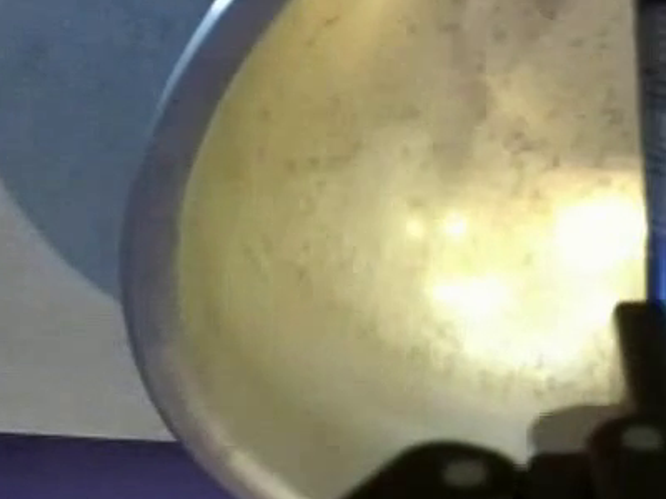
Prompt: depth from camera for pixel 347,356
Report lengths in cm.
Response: 24.0 cm

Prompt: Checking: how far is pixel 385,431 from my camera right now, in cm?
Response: 24.2 cm

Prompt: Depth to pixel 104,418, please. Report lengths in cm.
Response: 32.7 cm

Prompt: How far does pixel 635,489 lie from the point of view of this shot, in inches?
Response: 4.5 in

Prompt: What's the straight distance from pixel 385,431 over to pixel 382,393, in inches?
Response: 0.3 in

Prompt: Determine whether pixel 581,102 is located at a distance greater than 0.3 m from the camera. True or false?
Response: false

